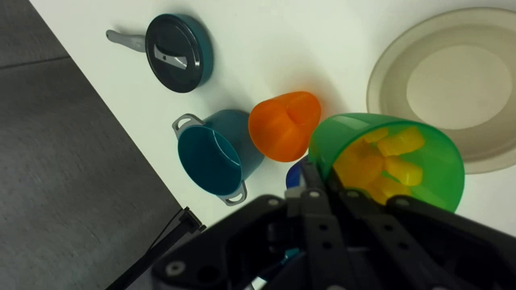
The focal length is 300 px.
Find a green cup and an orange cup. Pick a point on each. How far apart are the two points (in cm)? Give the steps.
Green cup: pixel (344, 127), depth ≈ 17.0 cm
Orange cup: pixel (285, 116), depth ≈ 41.0 cm
Difference in the image plane ≈ 3.3 cm
Depth difference = 41.0 - 17.0 = 24.0 cm
Total distance = sqrt(difference in the image plane^2 + depth difference^2) = sqrt(3.3^2 + 24.0^2) = 24.2 cm
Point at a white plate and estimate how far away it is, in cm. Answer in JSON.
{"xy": [443, 81], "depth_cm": 30.3}
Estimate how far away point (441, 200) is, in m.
0.17
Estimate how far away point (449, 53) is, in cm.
29.0
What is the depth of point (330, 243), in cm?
9.0
